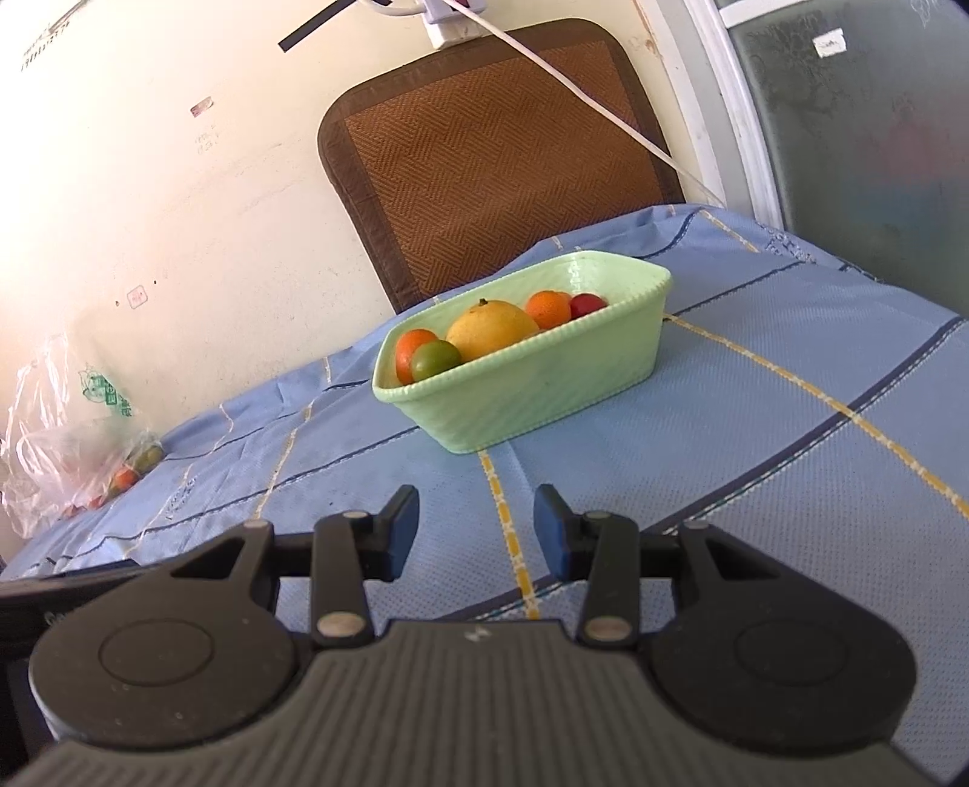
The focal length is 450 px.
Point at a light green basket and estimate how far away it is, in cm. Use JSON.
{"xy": [570, 367], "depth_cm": 21.6}
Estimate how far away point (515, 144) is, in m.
0.445
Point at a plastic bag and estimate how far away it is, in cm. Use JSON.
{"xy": [102, 441], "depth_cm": 45.8}
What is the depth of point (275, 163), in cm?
43.6
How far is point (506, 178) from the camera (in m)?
0.458
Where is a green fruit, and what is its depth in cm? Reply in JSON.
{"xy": [439, 356], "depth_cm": 23.5}
